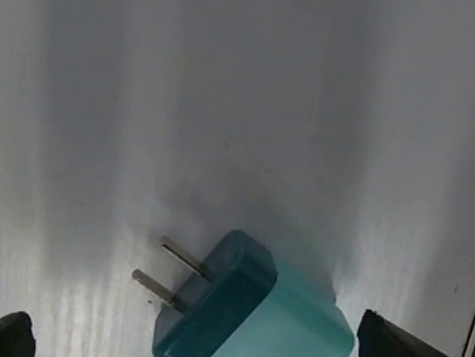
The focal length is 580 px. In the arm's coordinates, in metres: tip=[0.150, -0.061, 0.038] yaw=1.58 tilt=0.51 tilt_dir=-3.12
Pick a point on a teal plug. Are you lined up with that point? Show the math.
Teal plug: pixel (250, 329)
Where the gripper would land: (194, 321)
Error right in the image ≈ 0.015 m
Error up in the image ≈ -0.002 m
Image right, in the arm's axes = (cos(yaw), sin(yaw)) = (cos(1.58), sin(1.58)) = (-0.009, 1.000)
Image up, in the arm's axes = (-sin(yaw), cos(yaw)) = (-1.000, -0.009)
Move = error right * image right + error up * image up = 0.015 * (-0.009, 1.000) + (-0.002) * (-1.000, -0.009) = (0.002, 0.015) m
New position = tip + move = (0.150, -0.061) + (0.002, 0.015) = (0.152, -0.046) m
Distance to move = sqrt(0.002^2 + 0.015^2) = 0.015 m
Lined up (within 0.02 m)? 0.015 < 0.02, so yes
